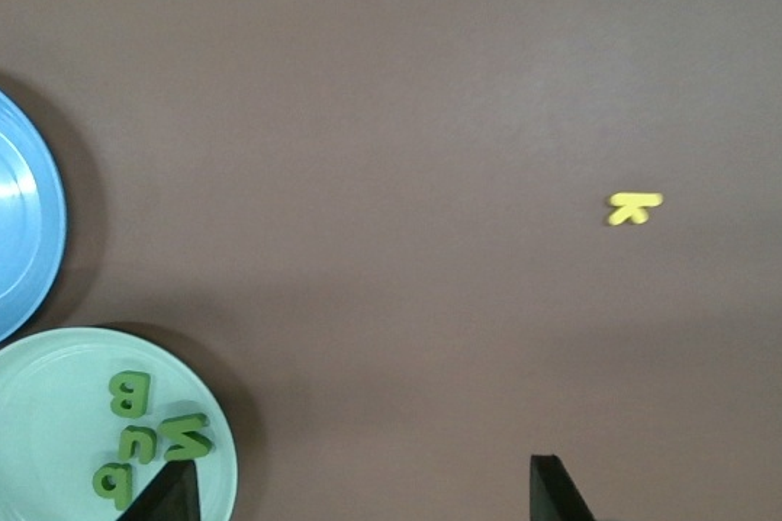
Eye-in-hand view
Operator: Do you need to move left to be aligned with the plate seen at (23, 418)? Answer yes or no.
Robot: yes
Operator: What's the along-axis gap between the gripper tips and the plate seen at (23, 418)? Tell me briefly.
Robot: About 22.2 cm along the axis.
